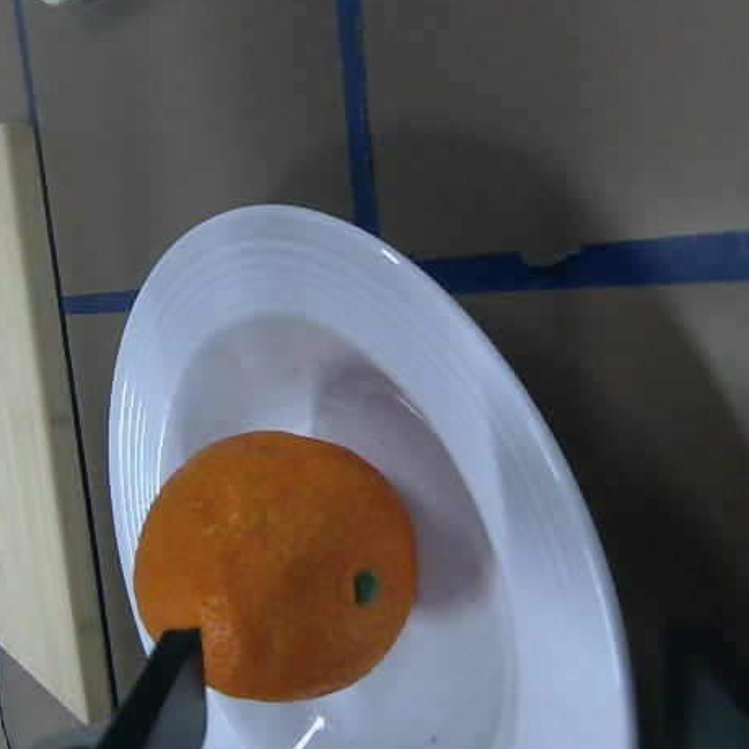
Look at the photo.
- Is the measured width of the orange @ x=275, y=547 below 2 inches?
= No
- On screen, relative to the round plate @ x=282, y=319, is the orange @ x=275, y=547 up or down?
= down
